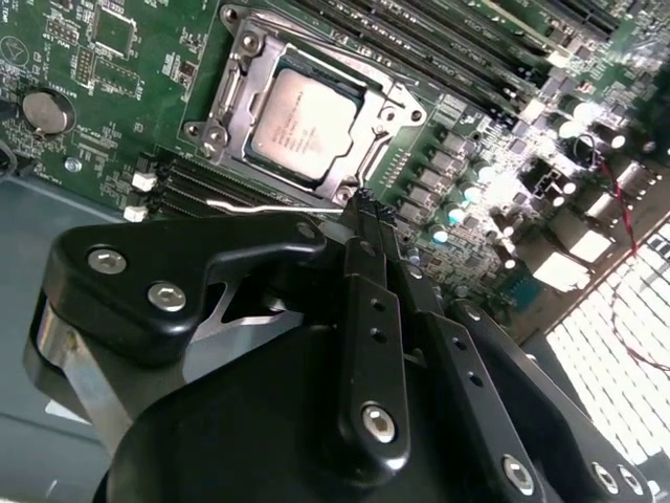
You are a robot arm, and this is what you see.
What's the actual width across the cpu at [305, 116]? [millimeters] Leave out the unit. 43
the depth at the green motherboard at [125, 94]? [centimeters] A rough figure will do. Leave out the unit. 20
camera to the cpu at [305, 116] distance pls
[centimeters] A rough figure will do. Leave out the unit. 19
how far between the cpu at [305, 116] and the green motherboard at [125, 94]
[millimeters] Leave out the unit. 87
